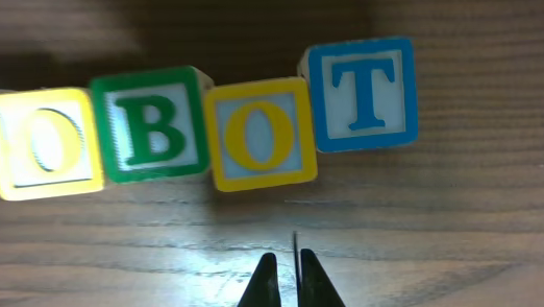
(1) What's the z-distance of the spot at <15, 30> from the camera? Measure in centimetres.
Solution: About 12.1cm from the camera.
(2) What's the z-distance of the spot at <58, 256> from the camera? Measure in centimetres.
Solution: About 13.0cm from the camera.
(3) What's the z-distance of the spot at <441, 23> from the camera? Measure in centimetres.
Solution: About 12.2cm from the camera.
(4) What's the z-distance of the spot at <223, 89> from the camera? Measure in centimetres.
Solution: About 9.4cm from the camera.
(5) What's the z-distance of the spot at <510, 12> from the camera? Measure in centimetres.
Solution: About 12.2cm from the camera.
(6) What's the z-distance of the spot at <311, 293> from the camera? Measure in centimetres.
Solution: About 7.0cm from the camera.
